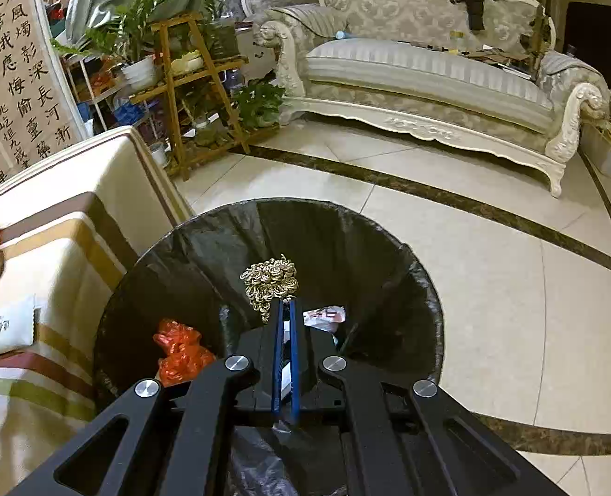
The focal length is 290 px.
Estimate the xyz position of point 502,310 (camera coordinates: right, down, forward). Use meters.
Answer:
(0.626, 0.204, 0.741)

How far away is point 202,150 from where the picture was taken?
1338 mm

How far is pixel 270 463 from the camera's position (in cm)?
14.6

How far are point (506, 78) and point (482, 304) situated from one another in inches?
38.65

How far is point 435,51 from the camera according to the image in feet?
3.399

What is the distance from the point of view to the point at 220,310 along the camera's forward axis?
265mm

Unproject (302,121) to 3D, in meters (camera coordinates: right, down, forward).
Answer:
(-0.012, -0.752, 1.601)

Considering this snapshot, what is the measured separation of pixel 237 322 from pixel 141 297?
9.7 cm

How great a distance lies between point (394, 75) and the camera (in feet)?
3.574

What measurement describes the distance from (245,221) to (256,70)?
246.1 centimetres

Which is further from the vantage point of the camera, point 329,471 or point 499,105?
point 499,105

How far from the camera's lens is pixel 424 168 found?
123.3 cm

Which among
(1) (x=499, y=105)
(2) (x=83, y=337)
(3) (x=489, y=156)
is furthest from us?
(3) (x=489, y=156)

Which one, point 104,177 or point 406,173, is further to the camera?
point 406,173

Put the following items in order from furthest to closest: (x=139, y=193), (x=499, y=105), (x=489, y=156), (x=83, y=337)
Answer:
(x=489, y=156) > (x=499, y=105) > (x=139, y=193) > (x=83, y=337)

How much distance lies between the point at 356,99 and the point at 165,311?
1.382 m

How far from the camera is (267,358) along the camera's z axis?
8.5 centimetres

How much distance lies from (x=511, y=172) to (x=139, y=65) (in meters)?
1.844

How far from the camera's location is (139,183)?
306mm

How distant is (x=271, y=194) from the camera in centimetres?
117.7

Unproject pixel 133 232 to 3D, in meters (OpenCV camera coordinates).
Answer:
(-0.190, -0.016, 0.279)

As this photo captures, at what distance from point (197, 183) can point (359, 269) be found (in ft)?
3.959

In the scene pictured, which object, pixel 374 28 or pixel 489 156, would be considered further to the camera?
pixel 374 28
